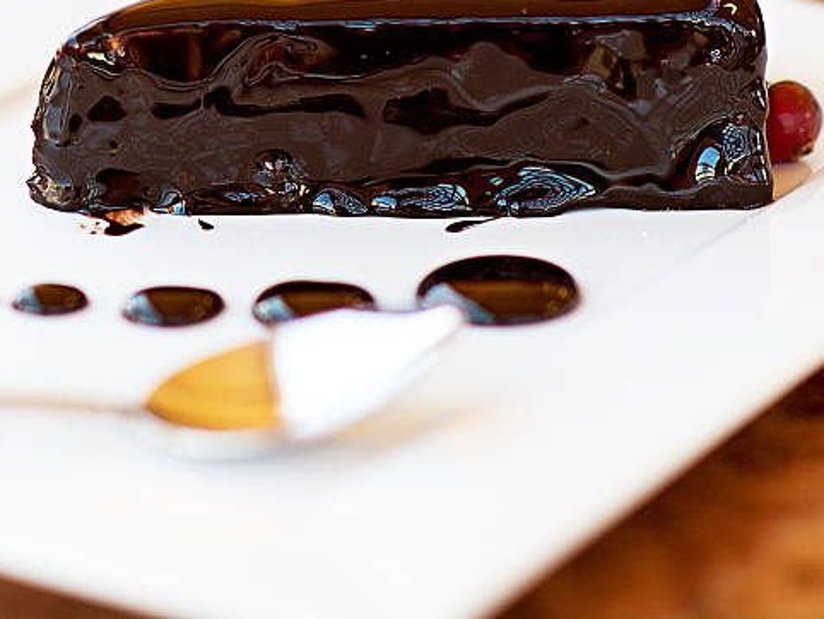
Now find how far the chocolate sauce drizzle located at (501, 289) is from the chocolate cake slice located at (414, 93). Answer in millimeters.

40

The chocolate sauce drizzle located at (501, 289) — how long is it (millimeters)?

19

